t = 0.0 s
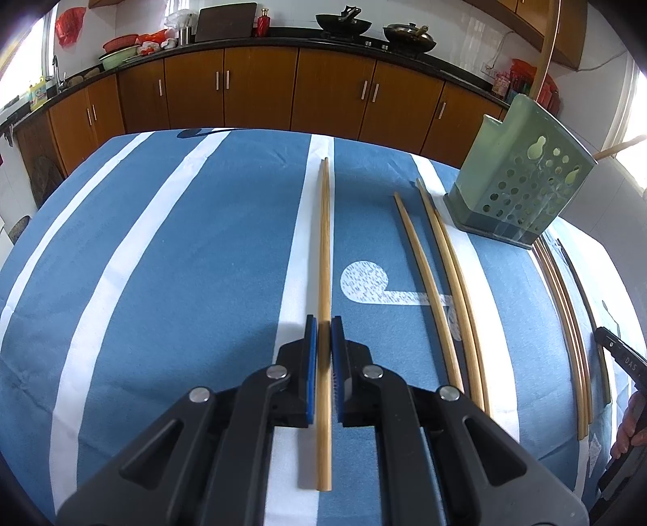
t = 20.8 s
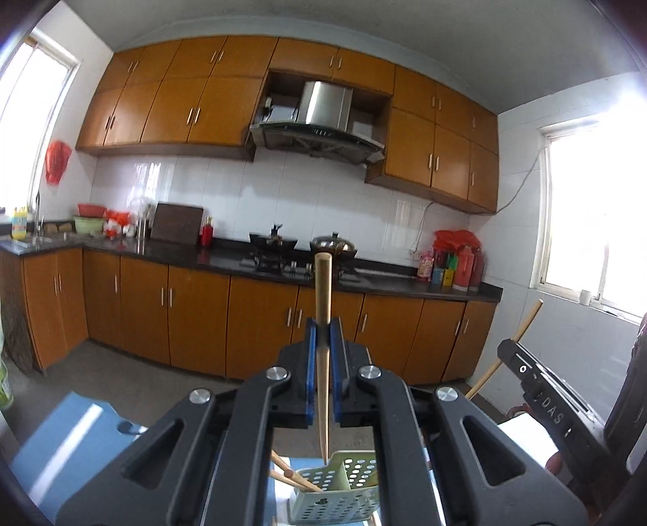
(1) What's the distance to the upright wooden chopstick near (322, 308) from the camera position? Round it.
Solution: 11 centimetres from the camera.
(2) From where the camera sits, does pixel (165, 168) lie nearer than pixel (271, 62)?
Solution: no
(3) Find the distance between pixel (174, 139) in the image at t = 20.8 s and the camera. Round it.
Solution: The camera is 129 centimetres from pixel (174, 139) in the image at t = 20.8 s.
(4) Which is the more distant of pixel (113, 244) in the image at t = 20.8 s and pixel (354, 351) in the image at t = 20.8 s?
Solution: Pixel (113, 244) in the image at t = 20.8 s sits farther back.
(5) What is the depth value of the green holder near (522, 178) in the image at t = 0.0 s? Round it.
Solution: Close to 16 centimetres.
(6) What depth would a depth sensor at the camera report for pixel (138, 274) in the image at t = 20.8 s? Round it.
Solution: Pixel (138, 274) in the image at t = 20.8 s sits about 119 centimetres away.
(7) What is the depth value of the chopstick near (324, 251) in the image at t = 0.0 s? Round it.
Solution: Maybe 16 centimetres.
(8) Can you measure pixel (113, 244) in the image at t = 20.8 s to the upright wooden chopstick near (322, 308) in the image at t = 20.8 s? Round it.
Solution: It comes to 183 centimetres.
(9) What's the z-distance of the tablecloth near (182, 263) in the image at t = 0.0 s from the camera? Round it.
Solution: 14 centimetres or so.
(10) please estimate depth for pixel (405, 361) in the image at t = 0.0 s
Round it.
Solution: 13 centimetres from the camera.
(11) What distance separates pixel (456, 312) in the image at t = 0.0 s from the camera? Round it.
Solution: Depth: 15 centimetres.
